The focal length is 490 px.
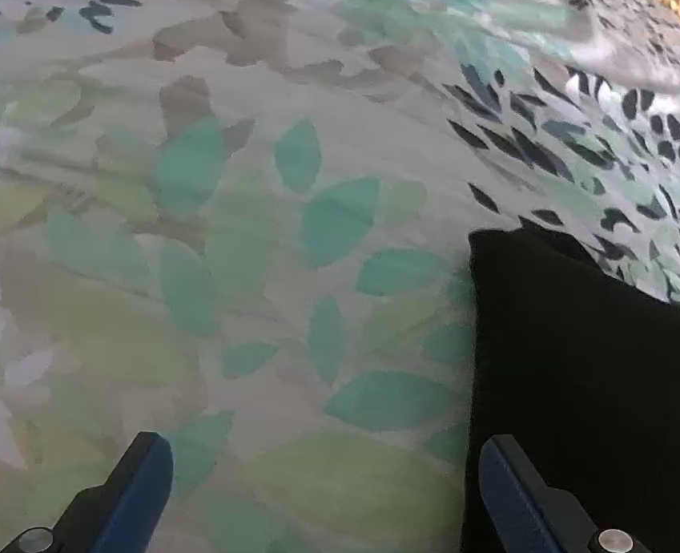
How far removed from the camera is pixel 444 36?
0.375 metres

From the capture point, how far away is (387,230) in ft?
0.800

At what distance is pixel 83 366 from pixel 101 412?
0.019 meters

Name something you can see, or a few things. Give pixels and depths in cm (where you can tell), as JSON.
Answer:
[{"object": "black pants", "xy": [635, 405]}, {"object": "leaf-print bedspread", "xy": [187, 228], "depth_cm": 21.0}]

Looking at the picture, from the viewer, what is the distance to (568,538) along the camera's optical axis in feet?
0.235

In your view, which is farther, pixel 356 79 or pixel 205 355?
pixel 356 79

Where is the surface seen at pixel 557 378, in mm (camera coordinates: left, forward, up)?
(-98, 204, -44)

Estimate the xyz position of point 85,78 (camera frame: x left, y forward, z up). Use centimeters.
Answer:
(14.3, 24.0, 11.6)

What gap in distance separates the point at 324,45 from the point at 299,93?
0.063m

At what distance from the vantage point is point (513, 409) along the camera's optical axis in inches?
7.89

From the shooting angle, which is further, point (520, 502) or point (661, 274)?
point (661, 274)

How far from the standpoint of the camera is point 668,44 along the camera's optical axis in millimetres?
621

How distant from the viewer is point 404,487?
0.178 m

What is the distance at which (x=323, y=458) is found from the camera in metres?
0.175

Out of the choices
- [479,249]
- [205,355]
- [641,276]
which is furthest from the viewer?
[641,276]

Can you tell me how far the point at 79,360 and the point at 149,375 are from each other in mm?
28

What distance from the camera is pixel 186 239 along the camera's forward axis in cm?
20.7

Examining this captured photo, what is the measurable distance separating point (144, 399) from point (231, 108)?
16.5 cm
